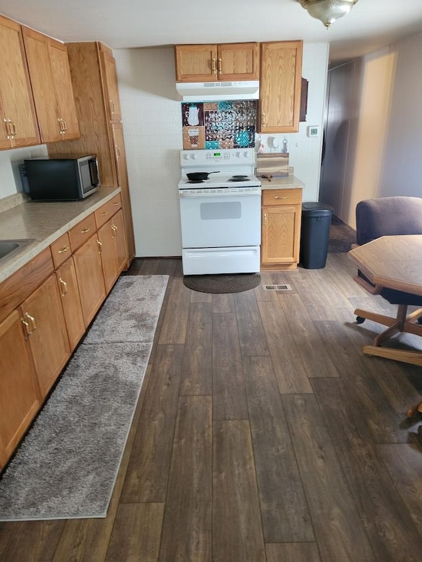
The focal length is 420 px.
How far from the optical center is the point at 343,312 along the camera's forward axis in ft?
11.0

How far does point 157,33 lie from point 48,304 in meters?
2.40

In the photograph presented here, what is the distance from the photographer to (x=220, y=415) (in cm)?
221

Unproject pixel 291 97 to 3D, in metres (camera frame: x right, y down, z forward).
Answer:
(0.77, -1.76, 3.98)

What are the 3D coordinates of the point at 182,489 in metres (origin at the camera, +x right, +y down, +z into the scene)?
(-0.12, 0.89, 1.78)

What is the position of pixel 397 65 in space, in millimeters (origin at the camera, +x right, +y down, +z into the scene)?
(1916, -2210, 4262)

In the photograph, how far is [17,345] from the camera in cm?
195

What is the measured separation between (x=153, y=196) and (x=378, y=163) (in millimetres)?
2614

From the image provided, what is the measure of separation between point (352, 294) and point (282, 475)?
219cm

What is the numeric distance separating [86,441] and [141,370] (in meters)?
0.64

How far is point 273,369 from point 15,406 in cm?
147

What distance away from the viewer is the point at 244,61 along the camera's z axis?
12.6ft

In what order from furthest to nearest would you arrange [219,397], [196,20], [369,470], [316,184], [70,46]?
1. [316,184]
2. [70,46]
3. [196,20]
4. [219,397]
5. [369,470]

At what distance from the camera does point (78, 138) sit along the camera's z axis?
12.4ft

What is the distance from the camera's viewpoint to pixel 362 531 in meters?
1.57

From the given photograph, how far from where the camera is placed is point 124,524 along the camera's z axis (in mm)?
1635

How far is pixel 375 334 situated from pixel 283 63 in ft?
8.58

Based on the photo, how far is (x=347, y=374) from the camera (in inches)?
99.7

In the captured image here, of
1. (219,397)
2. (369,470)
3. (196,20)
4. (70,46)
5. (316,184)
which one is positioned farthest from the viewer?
(316,184)

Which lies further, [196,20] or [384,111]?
[384,111]

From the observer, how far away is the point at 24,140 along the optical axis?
2.74 m

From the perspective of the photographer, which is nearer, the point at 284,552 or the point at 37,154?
the point at 284,552

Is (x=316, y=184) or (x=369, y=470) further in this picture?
(x=316, y=184)
